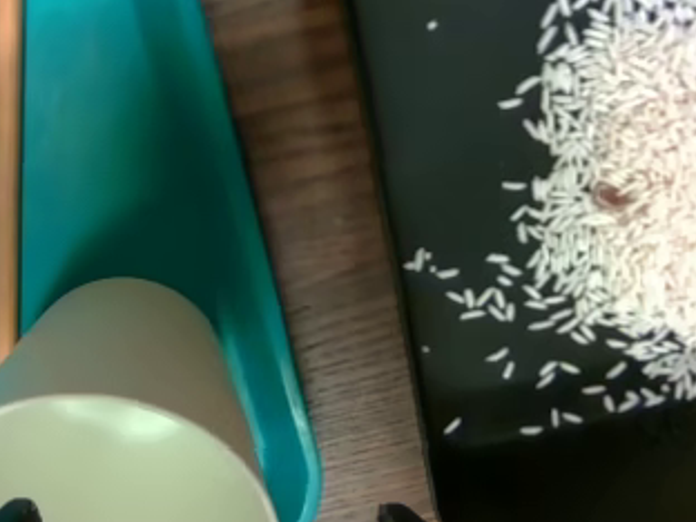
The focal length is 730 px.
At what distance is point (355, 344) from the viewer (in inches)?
8.89

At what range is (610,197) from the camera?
218 millimetres

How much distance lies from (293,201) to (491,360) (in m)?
0.08

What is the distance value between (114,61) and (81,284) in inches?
2.52

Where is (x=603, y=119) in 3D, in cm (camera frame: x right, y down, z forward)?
(6.6, -3.8, 21.0)

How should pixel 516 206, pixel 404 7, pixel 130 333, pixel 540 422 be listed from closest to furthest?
pixel 130 333 < pixel 404 7 < pixel 516 206 < pixel 540 422

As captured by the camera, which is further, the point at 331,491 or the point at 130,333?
the point at 331,491

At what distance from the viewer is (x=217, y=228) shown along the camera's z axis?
19.9 centimetres

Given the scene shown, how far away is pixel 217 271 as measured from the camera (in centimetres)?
20.6

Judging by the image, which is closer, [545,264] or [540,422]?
[545,264]

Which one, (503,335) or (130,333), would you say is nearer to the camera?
(130,333)

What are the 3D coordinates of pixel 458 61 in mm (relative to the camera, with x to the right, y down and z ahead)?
(27, -52, 198)

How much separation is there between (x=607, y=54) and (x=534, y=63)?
0.02 m

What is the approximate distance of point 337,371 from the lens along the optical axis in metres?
0.23

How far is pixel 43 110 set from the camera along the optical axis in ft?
0.59

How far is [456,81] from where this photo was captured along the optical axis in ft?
0.66

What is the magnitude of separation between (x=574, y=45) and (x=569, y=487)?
12.6 cm

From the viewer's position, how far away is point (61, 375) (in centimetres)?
12.8

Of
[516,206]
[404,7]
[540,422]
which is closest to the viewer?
[404,7]

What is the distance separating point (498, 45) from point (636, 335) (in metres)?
0.10

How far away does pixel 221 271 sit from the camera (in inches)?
8.10

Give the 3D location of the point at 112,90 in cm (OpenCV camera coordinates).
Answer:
(-6.2, -4.5, 18.3)

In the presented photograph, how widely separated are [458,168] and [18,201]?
0.12 m
